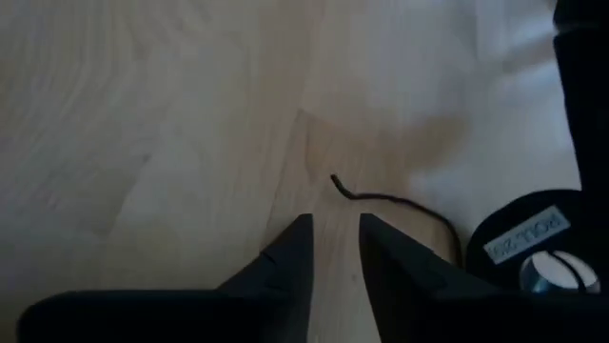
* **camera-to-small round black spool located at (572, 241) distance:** 11 cm.
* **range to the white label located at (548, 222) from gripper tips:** 8 cm.
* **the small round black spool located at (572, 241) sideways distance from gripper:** Right: 9 cm.
